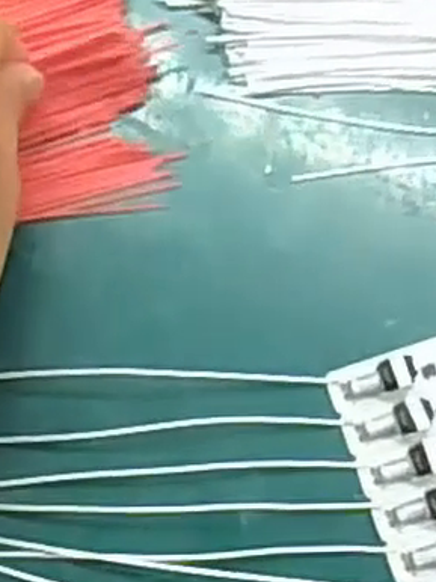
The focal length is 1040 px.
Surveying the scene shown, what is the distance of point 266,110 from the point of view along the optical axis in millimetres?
373

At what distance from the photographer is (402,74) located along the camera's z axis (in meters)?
0.377

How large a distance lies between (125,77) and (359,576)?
18.8 cm

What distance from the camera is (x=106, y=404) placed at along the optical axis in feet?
1.163

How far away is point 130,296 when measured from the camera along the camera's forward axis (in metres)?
0.363

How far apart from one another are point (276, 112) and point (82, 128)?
68 mm

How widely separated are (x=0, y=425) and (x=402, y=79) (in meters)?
0.185

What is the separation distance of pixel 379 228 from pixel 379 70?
0.057 m

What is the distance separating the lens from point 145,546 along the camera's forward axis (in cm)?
34.3

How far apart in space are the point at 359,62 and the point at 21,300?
0.475ft

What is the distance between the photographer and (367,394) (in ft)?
1.148

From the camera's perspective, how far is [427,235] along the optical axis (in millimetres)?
366

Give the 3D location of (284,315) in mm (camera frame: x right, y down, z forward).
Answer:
(23, 9, 360)

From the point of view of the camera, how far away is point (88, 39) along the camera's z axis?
371 mm

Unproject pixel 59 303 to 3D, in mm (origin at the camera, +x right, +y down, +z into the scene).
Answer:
(-55, 5, 361)

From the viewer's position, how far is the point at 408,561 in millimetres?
339

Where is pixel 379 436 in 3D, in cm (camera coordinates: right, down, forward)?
(5.4, 4.9, 34.7)

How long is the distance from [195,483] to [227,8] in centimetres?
16.4
